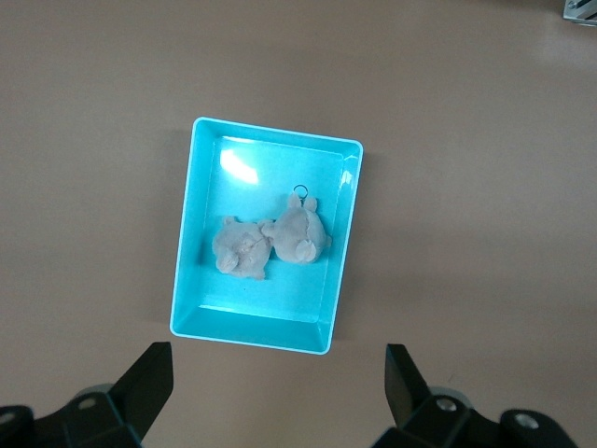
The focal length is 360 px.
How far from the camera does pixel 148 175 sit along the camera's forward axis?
607 mm

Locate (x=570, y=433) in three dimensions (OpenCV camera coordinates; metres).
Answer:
(0.518, 0.396, 0.693)

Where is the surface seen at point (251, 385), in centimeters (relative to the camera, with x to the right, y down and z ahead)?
(-9.1, 28.7, 65.6)

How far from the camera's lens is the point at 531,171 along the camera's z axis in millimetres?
631

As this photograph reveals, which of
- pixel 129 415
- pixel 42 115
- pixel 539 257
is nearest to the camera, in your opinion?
pixel 129 415

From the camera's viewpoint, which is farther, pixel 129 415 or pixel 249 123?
pixel 249 123

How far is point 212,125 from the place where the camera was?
0.53m

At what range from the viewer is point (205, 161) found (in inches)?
22.54

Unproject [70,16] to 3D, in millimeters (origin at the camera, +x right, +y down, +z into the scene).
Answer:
(-369, -338, 574)

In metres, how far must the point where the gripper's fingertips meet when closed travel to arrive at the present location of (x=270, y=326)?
0.46

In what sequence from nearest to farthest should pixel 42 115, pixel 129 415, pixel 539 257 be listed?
pixel 129 415
pixel 42 115
pixel 539 257

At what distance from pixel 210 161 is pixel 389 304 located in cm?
39.8

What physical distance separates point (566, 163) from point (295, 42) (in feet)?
1.69

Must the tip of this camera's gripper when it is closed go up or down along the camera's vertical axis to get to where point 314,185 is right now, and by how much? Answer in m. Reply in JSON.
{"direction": "up", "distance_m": 0.135}

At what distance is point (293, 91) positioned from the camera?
600mm

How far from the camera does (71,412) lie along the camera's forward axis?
103 mm

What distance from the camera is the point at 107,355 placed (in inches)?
25.16

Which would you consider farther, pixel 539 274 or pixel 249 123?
pixel 539 274

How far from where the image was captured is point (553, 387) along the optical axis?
0.68 metres

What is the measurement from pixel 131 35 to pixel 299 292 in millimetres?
509

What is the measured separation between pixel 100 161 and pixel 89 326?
0.29 m

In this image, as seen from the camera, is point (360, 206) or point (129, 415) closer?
point (129, 415)

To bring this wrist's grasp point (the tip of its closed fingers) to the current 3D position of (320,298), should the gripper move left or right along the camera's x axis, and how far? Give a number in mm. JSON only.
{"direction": "right", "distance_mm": 44}

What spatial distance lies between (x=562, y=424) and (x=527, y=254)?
34.5cm

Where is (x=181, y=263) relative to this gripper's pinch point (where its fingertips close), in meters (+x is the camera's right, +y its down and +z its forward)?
(-0.168, -0.009, 0.372)

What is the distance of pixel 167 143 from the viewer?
602mm

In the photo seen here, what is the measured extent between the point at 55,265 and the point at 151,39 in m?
0.41
